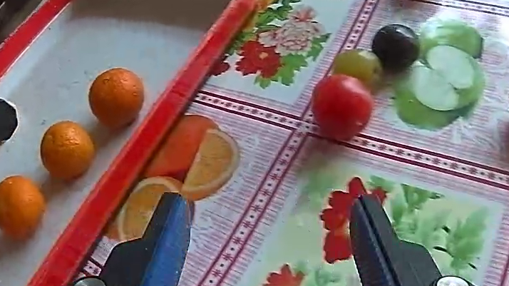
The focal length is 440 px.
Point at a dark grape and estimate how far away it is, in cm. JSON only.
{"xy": [396, 47], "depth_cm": 23.4}
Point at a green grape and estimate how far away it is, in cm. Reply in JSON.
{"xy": [358, 65], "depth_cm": 22.7}
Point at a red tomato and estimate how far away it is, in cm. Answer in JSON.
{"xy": [342, 105], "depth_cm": 20.7}
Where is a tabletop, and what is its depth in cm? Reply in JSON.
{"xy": [504, 215], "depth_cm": 17.0}
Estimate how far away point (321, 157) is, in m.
0.22
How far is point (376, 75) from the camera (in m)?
0.23
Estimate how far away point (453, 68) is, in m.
0.23
